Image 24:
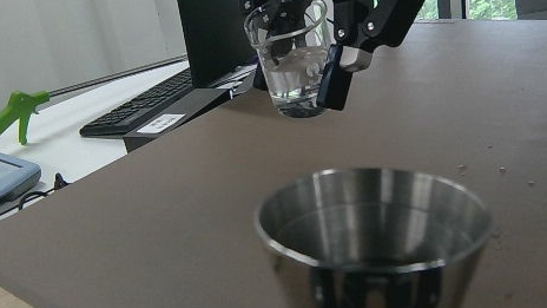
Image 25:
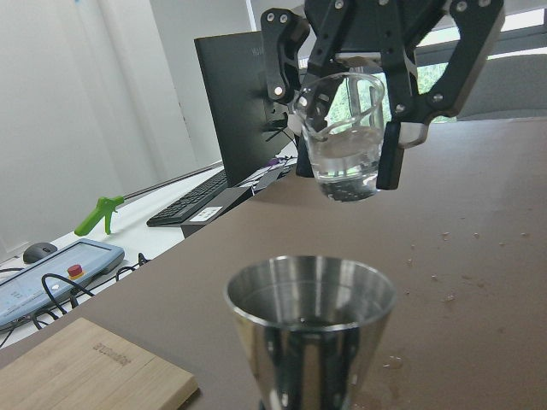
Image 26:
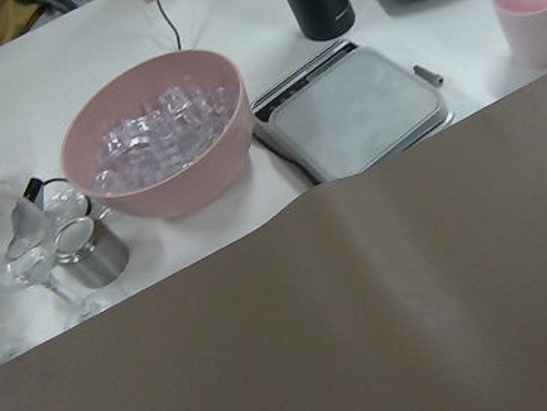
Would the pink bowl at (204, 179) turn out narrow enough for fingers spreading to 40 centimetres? yes
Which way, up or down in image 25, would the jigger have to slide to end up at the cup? up
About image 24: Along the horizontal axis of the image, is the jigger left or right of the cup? right
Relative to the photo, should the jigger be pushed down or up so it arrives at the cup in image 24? up
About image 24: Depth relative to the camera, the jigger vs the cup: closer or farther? closer
